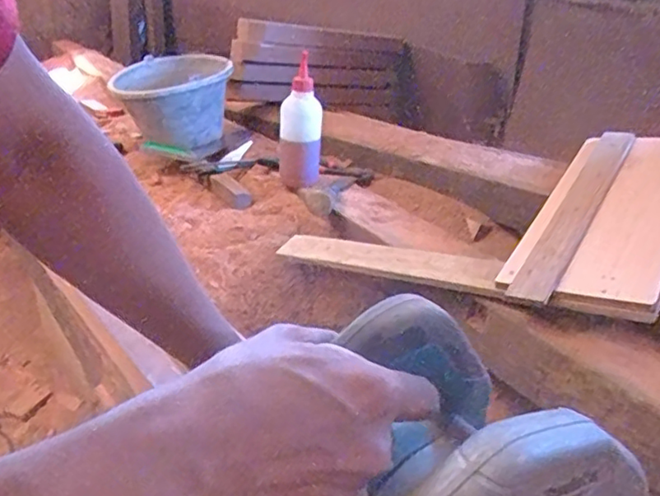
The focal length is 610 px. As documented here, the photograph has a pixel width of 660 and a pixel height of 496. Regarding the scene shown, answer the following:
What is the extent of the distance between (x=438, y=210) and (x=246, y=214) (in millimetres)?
340

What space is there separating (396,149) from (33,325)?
5.660 ft

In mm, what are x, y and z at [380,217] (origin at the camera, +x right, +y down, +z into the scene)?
(81, -48, 981)

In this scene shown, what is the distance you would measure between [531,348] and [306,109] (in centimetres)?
59.6

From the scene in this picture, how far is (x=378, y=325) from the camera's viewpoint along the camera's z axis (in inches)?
11.62

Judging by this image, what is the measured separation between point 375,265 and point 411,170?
1.232ft

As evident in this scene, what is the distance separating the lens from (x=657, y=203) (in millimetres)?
964

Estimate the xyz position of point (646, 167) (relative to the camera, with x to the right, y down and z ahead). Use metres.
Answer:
(0.515, -0.131, 0.994)

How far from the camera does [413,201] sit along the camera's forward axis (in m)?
1.135

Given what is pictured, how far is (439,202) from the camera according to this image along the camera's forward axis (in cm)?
108.5

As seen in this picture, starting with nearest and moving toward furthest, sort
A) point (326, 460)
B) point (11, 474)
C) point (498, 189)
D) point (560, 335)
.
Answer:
1. point (11, 474)
2. point (326, 460)
3. point (560, 335)
4. point (498, 189)

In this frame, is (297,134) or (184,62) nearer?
(297,134)

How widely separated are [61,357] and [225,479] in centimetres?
214.5

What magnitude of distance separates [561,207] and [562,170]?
0.141 meters

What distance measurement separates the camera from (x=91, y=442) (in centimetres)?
21.4

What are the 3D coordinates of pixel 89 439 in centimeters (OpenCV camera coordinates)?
(-8.5, 6.7, 21.4)

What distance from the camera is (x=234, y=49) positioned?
164.4cm

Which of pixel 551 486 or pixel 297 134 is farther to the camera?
pixel 297 134

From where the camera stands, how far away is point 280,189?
3.773 feet

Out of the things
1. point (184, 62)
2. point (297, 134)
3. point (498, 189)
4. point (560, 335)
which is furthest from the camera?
point (184, 62)

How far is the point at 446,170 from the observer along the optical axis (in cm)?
109.7

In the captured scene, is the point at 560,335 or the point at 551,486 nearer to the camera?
the point at 551,486

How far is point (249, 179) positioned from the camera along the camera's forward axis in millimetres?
1179
